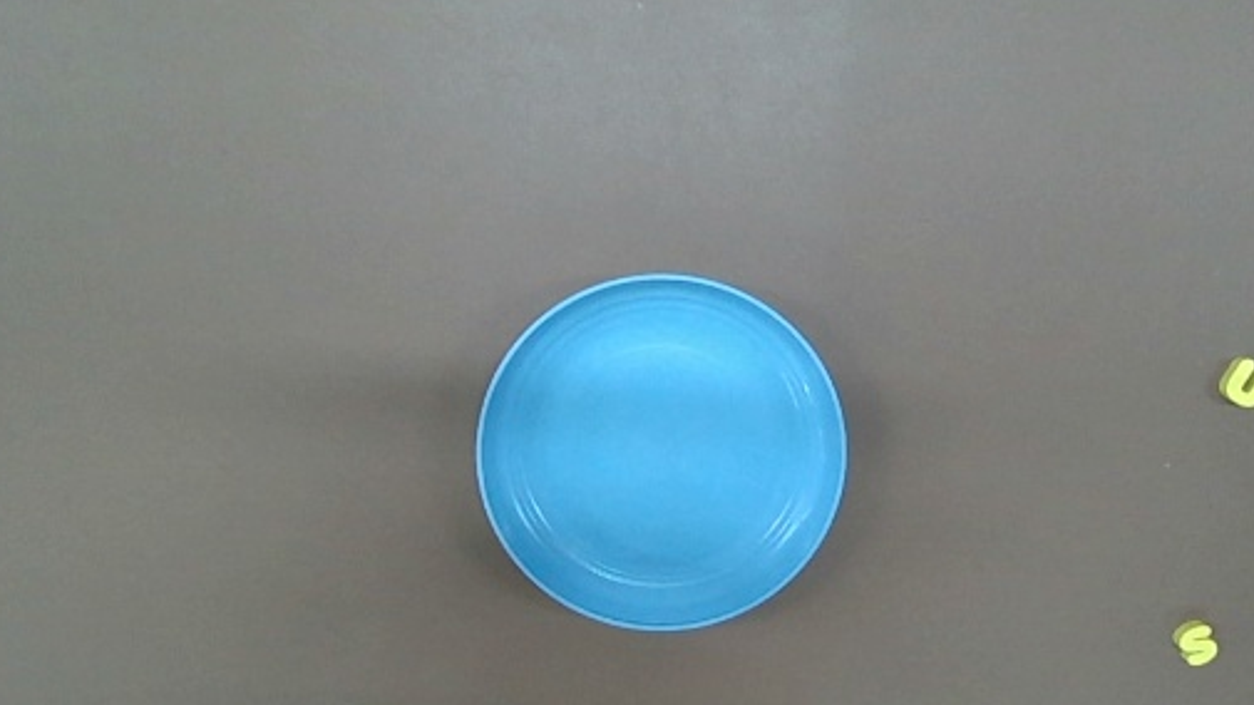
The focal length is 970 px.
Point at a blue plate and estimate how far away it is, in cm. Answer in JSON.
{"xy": [661, 438], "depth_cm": 53.0}
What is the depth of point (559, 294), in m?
0.518
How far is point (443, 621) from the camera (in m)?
0.557
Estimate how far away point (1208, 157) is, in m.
0.506
